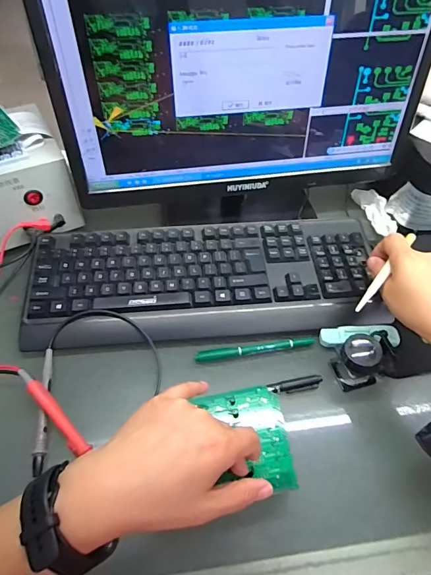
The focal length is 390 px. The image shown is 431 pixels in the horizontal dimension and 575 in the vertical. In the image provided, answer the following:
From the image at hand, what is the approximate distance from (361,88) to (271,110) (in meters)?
0.113

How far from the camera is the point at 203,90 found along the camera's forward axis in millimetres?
441

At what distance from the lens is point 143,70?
1.367ft

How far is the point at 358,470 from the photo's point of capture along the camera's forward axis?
384 mm

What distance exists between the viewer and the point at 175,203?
602 mm

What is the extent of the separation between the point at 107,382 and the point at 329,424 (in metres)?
0.243

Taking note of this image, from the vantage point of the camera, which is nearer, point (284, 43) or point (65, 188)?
point (284, 43)

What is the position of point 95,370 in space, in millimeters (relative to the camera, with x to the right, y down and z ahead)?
(-134, 92, 434)

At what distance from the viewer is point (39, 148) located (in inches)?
19.03

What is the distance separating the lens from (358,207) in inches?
24.61

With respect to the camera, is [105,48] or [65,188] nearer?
[105,48]

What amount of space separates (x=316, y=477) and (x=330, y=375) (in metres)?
0.109

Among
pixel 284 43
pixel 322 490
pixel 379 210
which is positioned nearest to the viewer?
pixel 322 490

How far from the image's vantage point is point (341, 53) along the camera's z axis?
43.9 cm

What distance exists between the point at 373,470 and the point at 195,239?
1.081 ft

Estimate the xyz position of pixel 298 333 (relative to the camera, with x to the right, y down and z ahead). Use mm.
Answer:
(99, 55, 467)

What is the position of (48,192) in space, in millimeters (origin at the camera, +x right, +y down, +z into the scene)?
(-216, -122, 502)

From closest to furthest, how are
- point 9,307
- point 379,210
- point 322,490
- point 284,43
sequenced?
point 322,490 < point 284,43 < point 9,307 < point 379,210

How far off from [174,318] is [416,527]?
30.9cm

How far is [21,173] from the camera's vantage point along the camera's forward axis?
0.470m

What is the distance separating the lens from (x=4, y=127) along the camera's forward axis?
1.559ft

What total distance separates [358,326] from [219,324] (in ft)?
0.535

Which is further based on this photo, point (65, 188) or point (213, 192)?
point (213, 192)
